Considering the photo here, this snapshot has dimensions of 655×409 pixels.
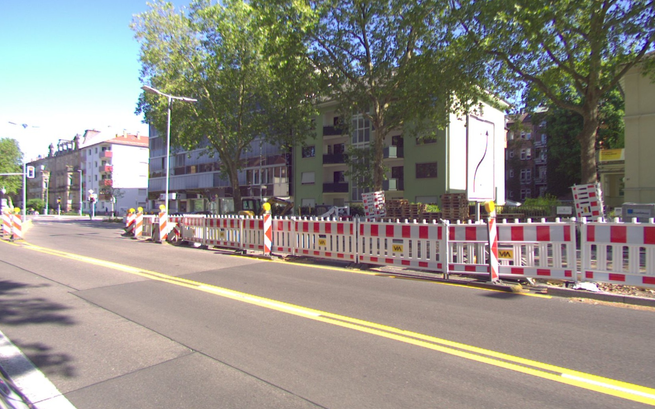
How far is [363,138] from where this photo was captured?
1481 inches

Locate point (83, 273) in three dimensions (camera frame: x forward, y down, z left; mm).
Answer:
(8995, 1480, 5414)

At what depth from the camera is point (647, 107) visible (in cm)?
2350

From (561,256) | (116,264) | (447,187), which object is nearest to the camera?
(116,264)

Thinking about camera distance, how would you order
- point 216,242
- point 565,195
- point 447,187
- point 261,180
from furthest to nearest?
point 565,195, point 261,180, point 447,187, point 216,242

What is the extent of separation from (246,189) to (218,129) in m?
13.5

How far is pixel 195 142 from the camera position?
40.4 meters

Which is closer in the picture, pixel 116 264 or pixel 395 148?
pixel 116 264

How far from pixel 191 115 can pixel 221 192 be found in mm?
15431

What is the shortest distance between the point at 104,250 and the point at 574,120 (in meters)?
62.0

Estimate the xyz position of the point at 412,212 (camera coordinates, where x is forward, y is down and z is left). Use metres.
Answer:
(23.19, 0.46, -4.93)

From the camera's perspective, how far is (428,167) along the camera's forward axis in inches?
1480

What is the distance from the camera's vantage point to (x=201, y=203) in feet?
184

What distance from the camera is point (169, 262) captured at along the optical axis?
10.6 metres

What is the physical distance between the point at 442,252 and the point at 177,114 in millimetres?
26398

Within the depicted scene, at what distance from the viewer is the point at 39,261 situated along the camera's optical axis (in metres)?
11.3

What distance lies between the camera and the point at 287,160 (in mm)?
43989

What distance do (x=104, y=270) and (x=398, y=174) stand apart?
30.9 metres

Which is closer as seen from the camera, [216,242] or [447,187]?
[216,242]

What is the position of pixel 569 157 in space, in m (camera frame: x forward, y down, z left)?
(62.30, -7.19, -38.00)

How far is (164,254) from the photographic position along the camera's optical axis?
40.9 ft

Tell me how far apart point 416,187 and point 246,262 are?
82.3 ft

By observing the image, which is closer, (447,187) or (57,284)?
(57,284)
